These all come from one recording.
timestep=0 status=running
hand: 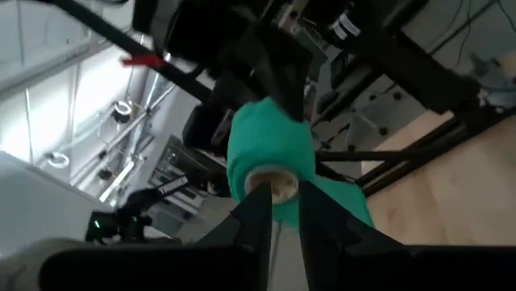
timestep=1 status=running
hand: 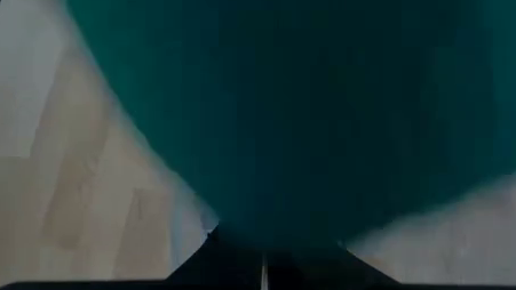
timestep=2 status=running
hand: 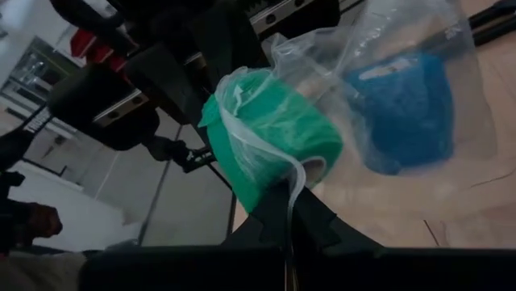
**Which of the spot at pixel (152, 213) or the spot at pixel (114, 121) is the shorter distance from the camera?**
spot at pixel (114, 121)

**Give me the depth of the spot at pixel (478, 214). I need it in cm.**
37

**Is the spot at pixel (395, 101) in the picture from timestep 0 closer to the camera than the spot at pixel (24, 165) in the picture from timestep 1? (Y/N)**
N

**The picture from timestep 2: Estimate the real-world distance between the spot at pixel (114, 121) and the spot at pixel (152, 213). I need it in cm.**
266

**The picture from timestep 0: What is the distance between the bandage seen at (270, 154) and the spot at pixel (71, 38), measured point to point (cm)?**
360

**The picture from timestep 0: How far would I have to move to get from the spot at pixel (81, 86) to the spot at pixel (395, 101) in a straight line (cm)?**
390

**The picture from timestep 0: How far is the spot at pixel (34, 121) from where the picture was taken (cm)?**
310

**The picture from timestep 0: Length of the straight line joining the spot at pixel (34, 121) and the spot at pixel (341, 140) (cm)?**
362

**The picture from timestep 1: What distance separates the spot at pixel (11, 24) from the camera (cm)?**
41

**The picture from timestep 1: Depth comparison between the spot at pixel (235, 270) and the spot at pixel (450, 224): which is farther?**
spot at pixel (450, 224)

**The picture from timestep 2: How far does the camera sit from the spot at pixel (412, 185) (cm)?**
45

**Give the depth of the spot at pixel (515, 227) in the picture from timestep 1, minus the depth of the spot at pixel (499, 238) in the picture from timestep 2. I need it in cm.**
-7

